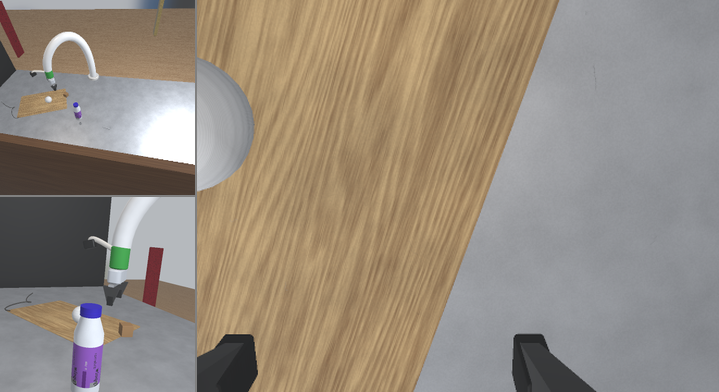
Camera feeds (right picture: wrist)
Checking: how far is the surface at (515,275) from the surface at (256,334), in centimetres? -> about 11.9 cm
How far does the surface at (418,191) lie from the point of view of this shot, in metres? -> about 0.203 m
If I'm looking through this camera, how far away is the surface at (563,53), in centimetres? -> about 19.5 cm
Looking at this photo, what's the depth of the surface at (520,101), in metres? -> about 0.197 m
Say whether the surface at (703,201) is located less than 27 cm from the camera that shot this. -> yep
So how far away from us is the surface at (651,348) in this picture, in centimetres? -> about 23.1 cm
